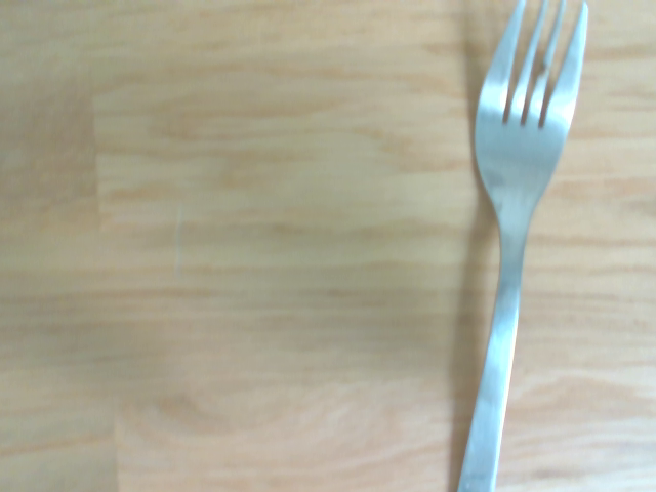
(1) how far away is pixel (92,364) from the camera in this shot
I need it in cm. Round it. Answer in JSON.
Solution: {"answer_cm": 19}
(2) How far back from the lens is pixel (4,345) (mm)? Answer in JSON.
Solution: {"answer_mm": 194}
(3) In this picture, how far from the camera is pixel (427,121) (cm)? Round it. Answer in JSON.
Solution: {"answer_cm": 20}
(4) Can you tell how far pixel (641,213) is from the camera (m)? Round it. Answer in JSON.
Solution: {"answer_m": 0.20}
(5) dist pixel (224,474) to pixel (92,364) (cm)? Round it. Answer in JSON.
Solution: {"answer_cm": 5}
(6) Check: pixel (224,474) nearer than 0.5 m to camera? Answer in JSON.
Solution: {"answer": true}
